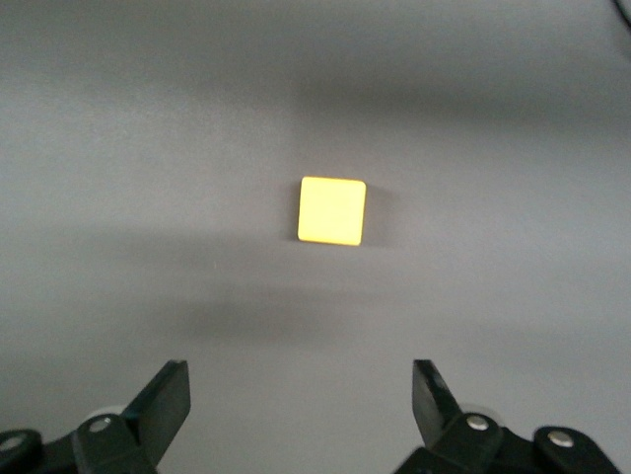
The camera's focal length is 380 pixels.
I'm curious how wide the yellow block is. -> 5.0 cm.
